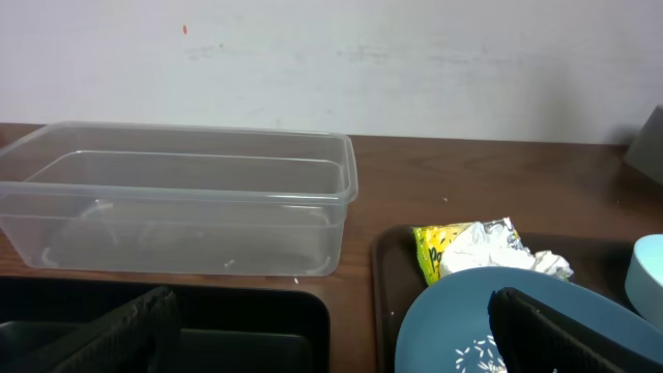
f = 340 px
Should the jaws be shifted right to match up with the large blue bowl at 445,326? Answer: yep
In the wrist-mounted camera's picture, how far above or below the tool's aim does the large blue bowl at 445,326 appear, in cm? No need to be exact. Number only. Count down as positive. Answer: 14
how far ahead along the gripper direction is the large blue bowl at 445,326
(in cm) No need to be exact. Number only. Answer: 11
